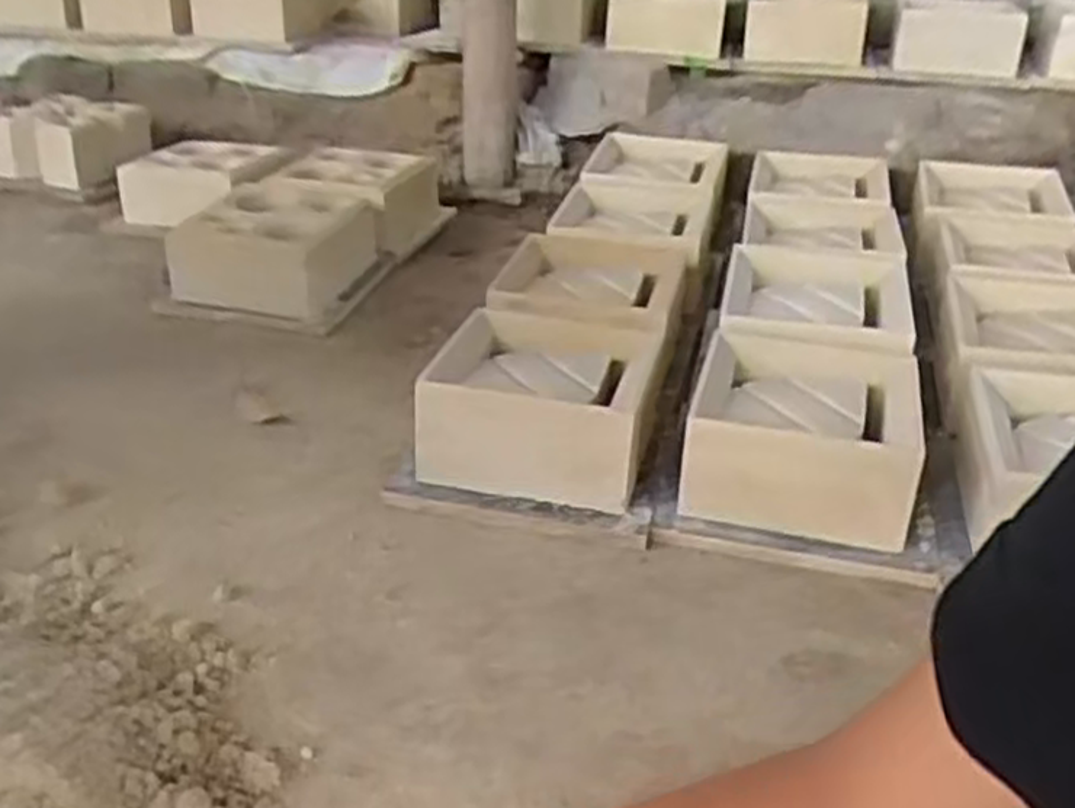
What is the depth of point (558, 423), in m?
1.022
